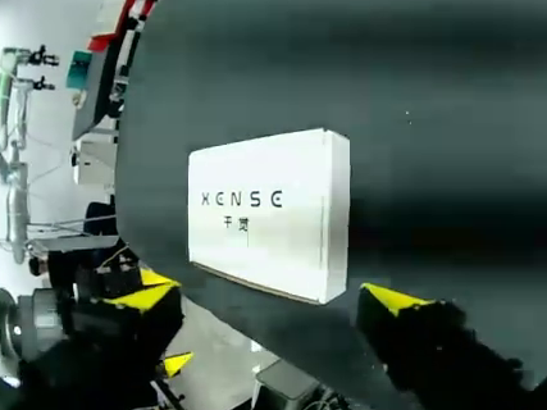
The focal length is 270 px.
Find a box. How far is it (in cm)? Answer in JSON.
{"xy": [273, 210], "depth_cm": 24.4}
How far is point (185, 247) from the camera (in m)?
0.43
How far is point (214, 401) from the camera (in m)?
1.64
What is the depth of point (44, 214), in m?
2.25
